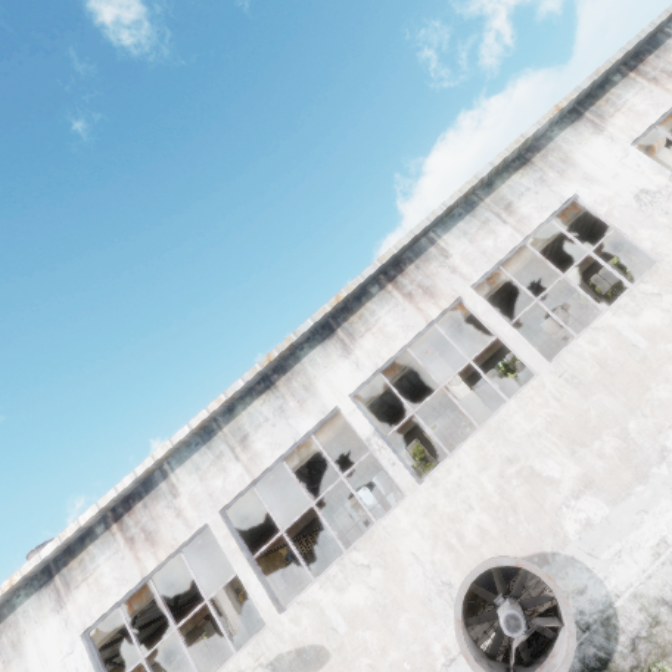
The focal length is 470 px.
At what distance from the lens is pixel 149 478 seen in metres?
12.7

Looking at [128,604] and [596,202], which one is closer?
[596,202]

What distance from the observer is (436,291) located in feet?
38.8

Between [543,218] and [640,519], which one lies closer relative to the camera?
[640,519]

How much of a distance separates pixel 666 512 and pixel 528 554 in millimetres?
2926

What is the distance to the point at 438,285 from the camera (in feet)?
38.8

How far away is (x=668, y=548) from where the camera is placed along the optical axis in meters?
9.32

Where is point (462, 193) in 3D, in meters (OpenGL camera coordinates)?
(3.33, 3.75, -11.79)

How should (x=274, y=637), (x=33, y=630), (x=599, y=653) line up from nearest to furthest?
(x=599, y=653)
(x=274, y=637)
(x=33, y=630)

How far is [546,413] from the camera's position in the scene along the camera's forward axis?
10.5 m

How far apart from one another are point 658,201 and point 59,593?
1742 cm

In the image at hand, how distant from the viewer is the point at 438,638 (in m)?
10.1

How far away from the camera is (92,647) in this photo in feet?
40.2

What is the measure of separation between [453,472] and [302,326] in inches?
196

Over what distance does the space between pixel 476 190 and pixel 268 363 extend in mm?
7123

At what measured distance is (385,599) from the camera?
417 inches

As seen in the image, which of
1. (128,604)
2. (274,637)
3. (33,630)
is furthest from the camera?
(128,604)

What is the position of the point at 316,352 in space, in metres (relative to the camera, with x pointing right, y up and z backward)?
(-0.46, -0.37, -12.31)

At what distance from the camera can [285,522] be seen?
29943 mm

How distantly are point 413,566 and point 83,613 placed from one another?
789 cm

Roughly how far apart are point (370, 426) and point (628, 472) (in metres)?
5.63

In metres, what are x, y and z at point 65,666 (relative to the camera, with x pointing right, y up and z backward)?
(-6.04, -7.40, -12.16)
